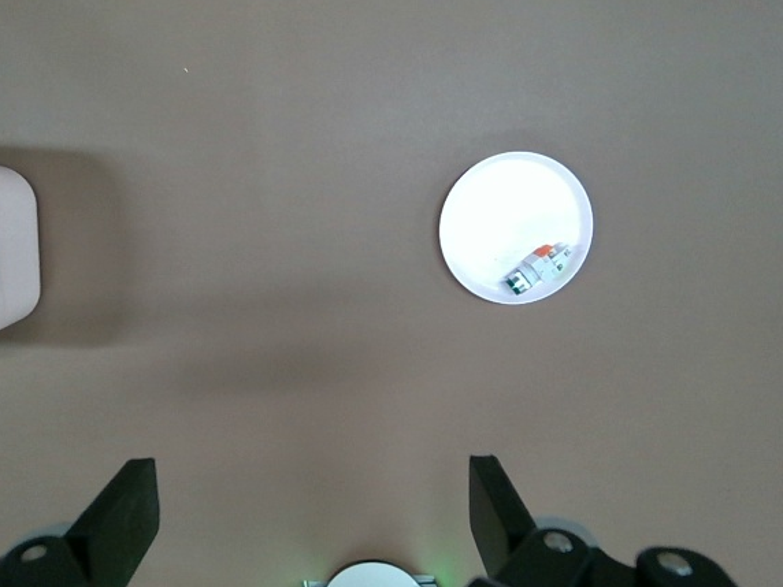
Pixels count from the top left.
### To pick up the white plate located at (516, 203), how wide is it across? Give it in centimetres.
18.4 cm

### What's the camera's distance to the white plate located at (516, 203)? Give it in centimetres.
64.6 cm

